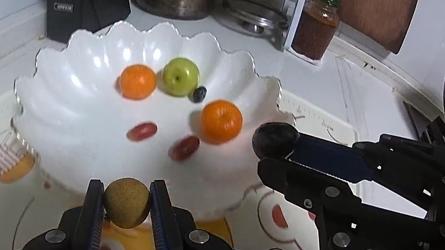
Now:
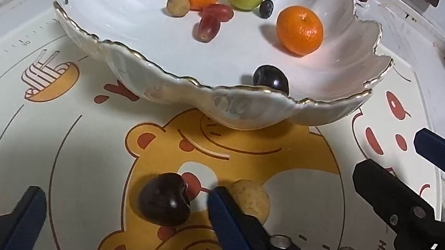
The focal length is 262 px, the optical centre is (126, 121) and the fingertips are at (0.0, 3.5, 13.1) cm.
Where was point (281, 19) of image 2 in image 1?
[204, 113]
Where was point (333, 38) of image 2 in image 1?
[253, 123]
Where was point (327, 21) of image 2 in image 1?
[248, 110]
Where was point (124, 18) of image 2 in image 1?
[73, 109]
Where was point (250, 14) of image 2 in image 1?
[184, 100]
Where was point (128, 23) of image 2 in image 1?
[75, 114]
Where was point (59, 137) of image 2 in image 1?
[18, 214]
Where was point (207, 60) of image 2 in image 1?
[133, 154]
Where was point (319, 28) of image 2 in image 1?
[238, 119]
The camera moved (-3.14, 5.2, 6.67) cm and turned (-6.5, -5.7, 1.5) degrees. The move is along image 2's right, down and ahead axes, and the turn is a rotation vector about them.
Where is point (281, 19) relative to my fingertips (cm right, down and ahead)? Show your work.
Same point in image 1: (204, 113)
Lens distortion: too large to triangulate
Estimated depth ≈ 19.1 cm
Right of the camera ≈ 13.8 cm
Down from the camera ≈ -9.1 cm
From the fingertips = (right, down, depth) − fingertips = (13.8, -9.1, 19.1) − (0.0, 3.5, 13.1) = (13.8, -12.6, 6.0) cm
Is that point where the fingertips would close? no
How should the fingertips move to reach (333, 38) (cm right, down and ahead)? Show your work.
Same point in image 1: (253, 123)
Lens distortion: too large to triangulate
Estimated depth ≈ 18.7 cm
Right of the camera ≈ 20.3 cm
Down from the camera ≈ -8.1 cm
From the fingertips = (right, down, depth) − fingertips = (20.3, -8.1, 18.7) − (0.0, 3.5, 13.1) = (20.3, -11.6, 5.6) cm
Is that point where the fingertips would close? no
